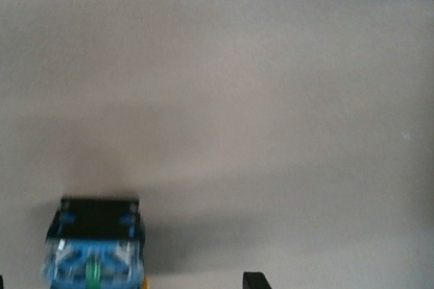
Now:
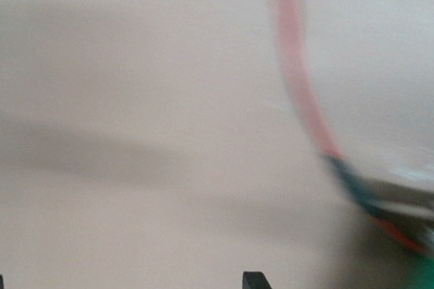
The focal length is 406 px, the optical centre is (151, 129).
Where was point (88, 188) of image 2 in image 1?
out of view
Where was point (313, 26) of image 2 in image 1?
out of view
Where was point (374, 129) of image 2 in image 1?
out of view
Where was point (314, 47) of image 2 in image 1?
out of view
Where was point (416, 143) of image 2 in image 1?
out of view
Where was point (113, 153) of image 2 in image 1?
out of view
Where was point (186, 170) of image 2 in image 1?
[100, 51]
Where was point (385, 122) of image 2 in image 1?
out of view
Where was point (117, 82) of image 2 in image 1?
out of view
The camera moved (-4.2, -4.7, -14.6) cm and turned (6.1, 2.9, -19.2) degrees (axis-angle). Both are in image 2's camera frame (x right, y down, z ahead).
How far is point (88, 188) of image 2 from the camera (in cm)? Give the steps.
In image 1: out of view, so can't triangulate
Estimated depth: about 29.6 cm
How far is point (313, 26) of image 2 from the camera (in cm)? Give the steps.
In image 1: out of view, so can't triangulate
Estimated depth: about 25.6 cm
